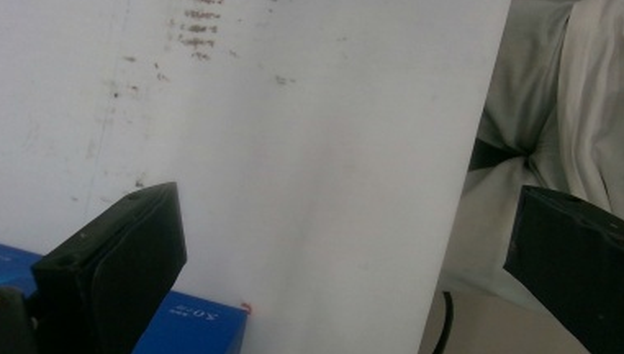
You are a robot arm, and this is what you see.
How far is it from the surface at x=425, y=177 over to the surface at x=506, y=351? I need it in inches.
approximately 35.8 inches
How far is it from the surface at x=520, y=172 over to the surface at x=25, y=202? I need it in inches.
approximately 20.1 inches
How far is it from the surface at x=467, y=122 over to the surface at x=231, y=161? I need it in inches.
approximately 7.5 inches
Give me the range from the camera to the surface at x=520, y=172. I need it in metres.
approximately 0.430 metres
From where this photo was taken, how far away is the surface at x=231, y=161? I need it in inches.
approximately 11.4 inches
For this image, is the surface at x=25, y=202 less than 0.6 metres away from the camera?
yes
